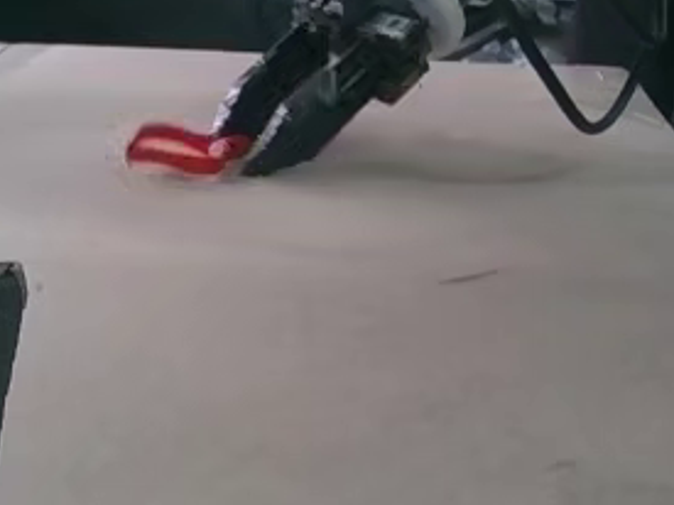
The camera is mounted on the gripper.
extra depth of point x=501, y=214 over point x=256, y=408 = 5.2 inches
depth of point x=253, y=207 = 15.7 inches
3D distance between point x=501, y=214 and point x=599, y=435 = 5.9 inches
point x=363, y=383 z-depth = 11.3 inches
